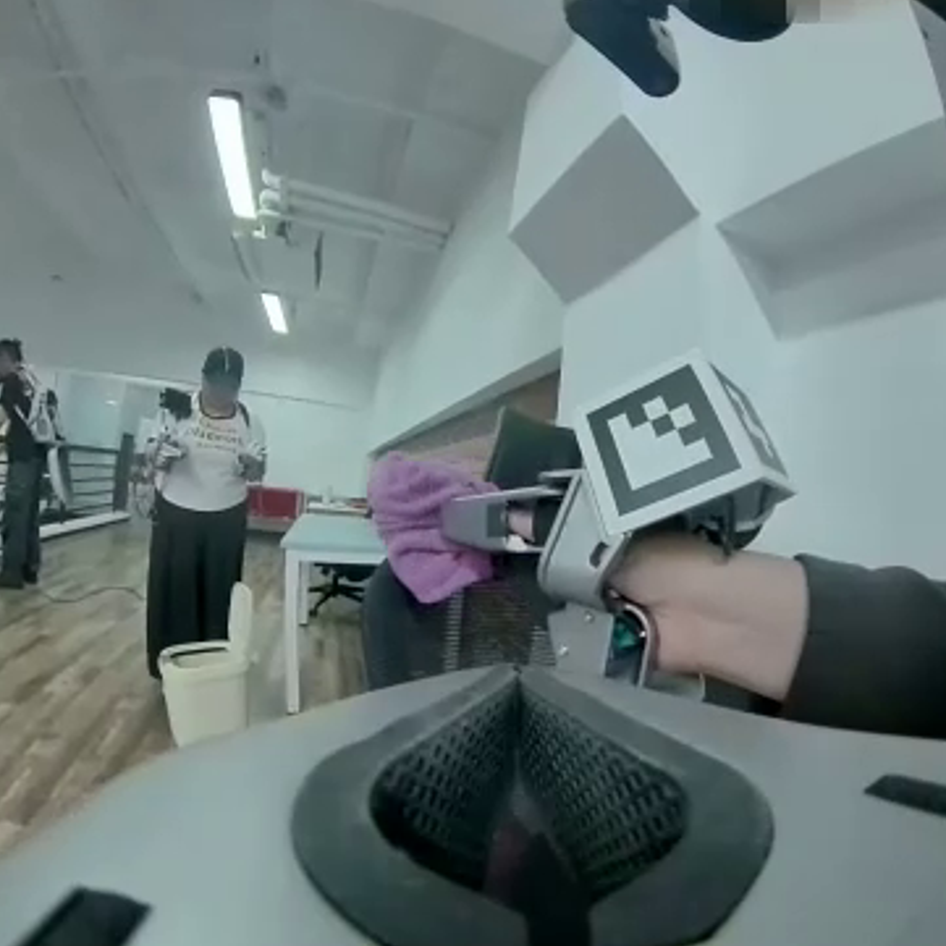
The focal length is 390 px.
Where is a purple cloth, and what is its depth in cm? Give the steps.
Position in the image: (404, 488)
Endpoints: (428, 604), (432, 462)
Size in the image = sqrt((432 - 428)**2 + (604 - 462)**2) = 142 px
Actual size ~ 9.0 cm
Distance from the camera = focal length * actual size / size in the image = 390 * 9.0 / 142 = 24.7 cm
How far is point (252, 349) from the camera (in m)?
4.578
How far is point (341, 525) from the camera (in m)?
2.174
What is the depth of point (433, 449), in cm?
265.5
